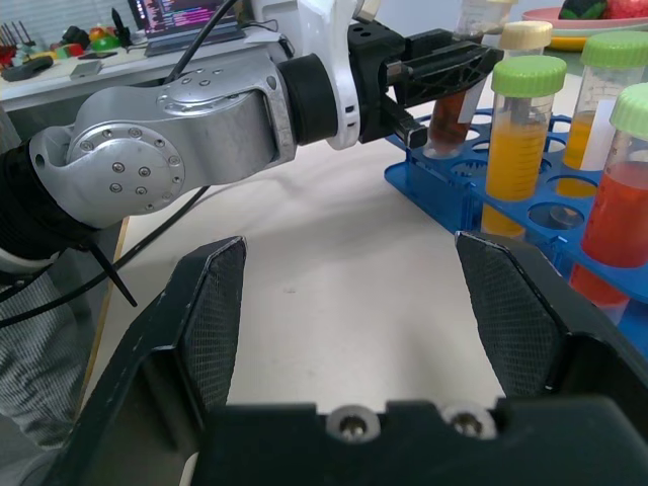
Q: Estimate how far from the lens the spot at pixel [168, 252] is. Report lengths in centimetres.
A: roughly 30.5cm
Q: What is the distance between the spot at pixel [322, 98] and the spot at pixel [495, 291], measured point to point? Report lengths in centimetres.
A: roughly 15.3cm
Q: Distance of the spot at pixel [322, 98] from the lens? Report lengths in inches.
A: roughly 8.0in
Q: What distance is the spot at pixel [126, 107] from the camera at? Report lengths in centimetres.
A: roughly 18.5cm
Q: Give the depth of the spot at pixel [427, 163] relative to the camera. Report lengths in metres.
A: roughly 0.280m
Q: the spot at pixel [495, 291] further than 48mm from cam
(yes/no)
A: yes
